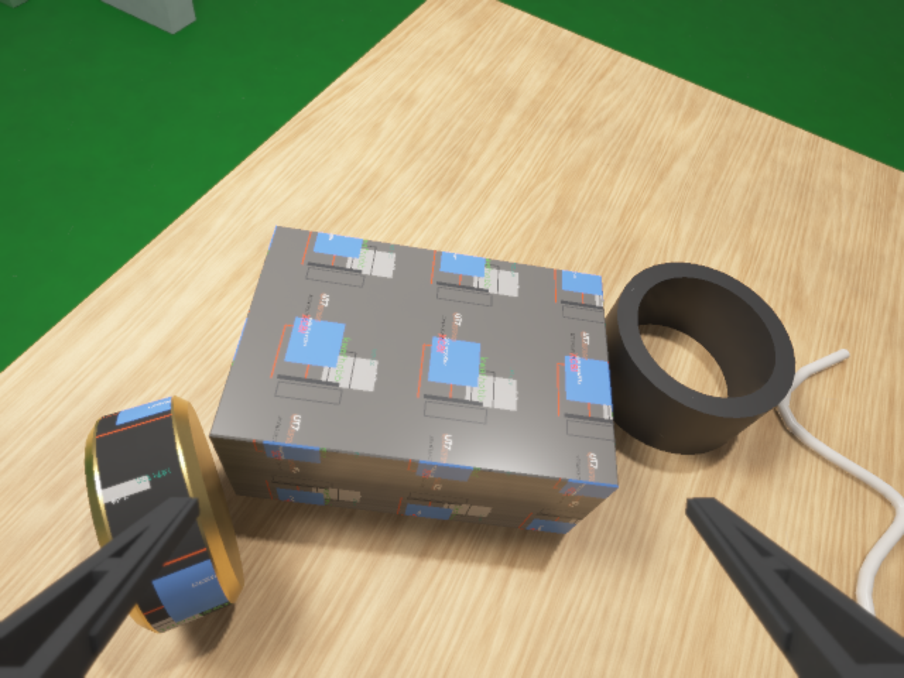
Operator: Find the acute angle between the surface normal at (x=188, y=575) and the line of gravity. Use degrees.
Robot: about 55 deg
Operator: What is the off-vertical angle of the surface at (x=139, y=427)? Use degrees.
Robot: about 64 deg
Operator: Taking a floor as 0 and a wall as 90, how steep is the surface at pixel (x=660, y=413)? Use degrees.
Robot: about 90 deg
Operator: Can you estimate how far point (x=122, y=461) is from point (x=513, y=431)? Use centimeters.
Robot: about 14.3 centimeters
